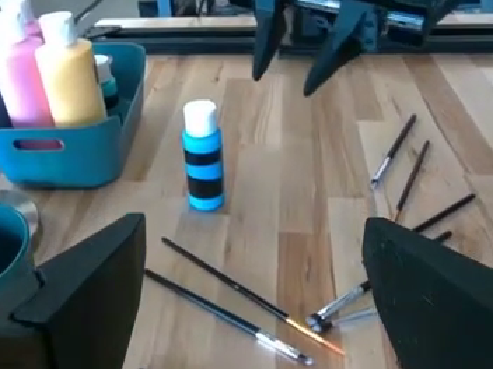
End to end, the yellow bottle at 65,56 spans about 4.0 in.
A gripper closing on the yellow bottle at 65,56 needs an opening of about 1.8 in.
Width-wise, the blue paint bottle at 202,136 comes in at 1.2 in.
